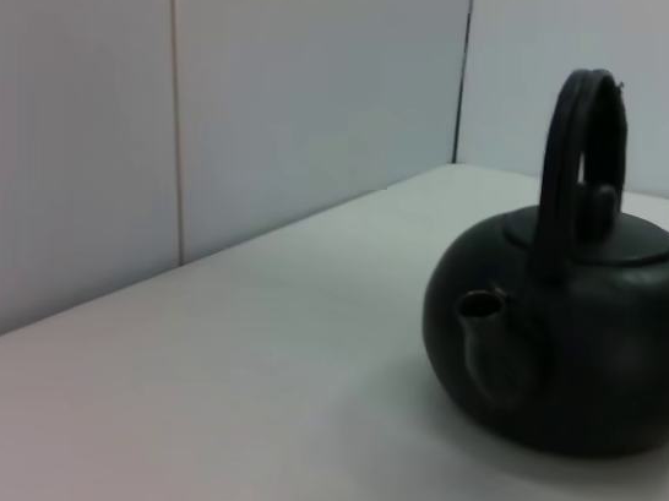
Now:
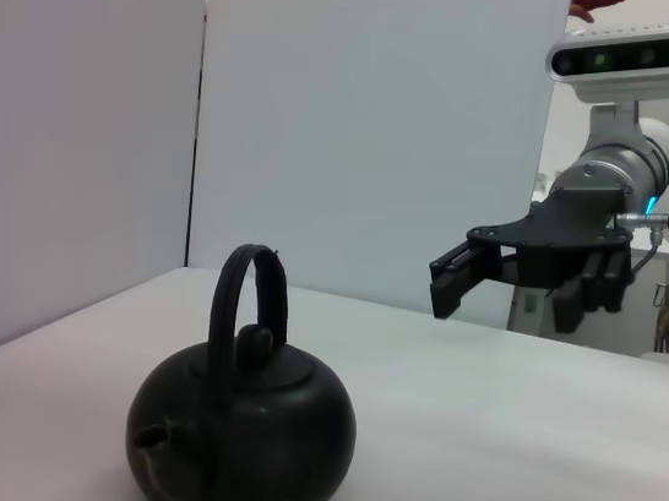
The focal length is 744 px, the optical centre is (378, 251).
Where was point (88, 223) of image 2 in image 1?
[359, 103]
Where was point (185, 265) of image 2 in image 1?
[453, 161]
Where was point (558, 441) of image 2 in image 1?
out of view
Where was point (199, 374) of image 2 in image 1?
[519, 242]
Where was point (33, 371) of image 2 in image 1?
[309, 255]
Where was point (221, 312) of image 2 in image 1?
[559, 155]
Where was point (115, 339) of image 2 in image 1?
[389, 229]
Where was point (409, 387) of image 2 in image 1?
out of view
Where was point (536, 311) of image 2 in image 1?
out of view
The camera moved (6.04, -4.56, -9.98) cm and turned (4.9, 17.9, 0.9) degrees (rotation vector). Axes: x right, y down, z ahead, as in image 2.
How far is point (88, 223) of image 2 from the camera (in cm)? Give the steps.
Match in image 1: (359, 103)
Lens distortion: small
Corrected for the turn = (359, 103) rotated by (-4.9, -17.9, -0.9) degrees = (116, 164)
Shift in y = 164 − 223 = -59 px
Pixels from centre = 164 − 251 = -87 px
Depth = (focal length × move down − pixels from centre × move ahead) ÷ shift = (744 × (-4.56) − (-87) × (-9.98)) ÷ (-59) = (-3392.64 − 868.26) ÷ (-59) = -4260.9 ÷ (-59) = 72.2 cm
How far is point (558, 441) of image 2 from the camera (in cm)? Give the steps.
Match in image 1: out of view, so can't triangulate
Depth ≈ 59.2 cm
